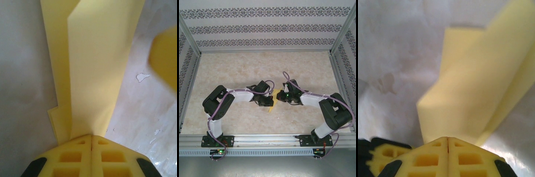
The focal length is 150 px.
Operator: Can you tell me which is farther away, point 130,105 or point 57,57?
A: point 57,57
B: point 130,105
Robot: B
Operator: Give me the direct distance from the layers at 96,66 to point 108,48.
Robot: 0.012 m.
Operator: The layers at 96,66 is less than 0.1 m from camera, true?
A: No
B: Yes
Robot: B
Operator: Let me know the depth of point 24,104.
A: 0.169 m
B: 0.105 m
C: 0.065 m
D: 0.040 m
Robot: C
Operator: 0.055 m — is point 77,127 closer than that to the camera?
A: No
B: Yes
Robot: A
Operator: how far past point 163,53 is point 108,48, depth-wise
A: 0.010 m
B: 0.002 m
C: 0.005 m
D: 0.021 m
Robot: D
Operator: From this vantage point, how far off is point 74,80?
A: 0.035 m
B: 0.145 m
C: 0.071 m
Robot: C
